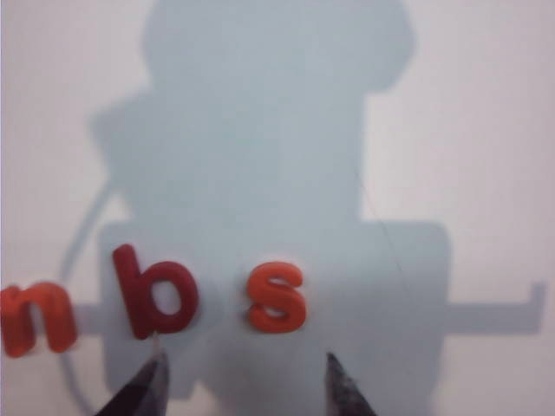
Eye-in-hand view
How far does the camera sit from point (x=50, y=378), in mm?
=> I'd estimate 141 mm.
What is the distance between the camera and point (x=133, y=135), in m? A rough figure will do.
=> The depth is 0.13 m.
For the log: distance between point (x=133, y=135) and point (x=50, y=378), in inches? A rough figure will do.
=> Around 4 in.
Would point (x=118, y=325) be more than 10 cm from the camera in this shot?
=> yes
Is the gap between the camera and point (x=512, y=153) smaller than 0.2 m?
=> yes
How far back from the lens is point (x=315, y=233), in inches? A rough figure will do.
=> Looks like 5 in.
